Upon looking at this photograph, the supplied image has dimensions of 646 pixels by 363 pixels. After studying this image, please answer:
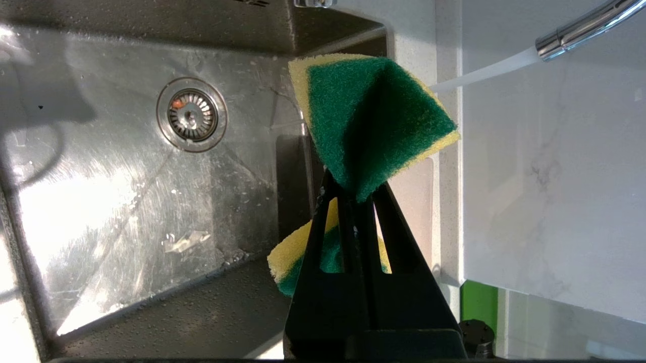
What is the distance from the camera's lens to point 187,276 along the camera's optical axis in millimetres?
500

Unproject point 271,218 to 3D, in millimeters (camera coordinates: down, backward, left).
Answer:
(58, -602, 97)

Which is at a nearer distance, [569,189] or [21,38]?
[21,38]

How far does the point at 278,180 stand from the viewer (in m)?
0.610

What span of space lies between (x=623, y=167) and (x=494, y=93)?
0.205m

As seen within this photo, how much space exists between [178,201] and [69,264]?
150 mm

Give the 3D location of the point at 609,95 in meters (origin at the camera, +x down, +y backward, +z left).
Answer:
(-0.129, -0.453, -0.395)

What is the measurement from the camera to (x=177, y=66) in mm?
482

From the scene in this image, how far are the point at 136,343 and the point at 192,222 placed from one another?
17.8 centimetres

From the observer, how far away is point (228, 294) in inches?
18.92

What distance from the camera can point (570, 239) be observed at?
51.4 cm

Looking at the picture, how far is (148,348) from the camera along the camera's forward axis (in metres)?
0.380

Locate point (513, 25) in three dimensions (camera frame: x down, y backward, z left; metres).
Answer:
(-0.253, -0.508, -0.294)

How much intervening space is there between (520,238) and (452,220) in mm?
112

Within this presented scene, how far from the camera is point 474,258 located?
2.033ft

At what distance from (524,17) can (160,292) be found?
2.234ft

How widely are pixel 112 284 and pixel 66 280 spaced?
5.0 cm

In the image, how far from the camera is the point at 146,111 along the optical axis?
18.06 inches

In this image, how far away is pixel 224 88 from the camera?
21.04 inches
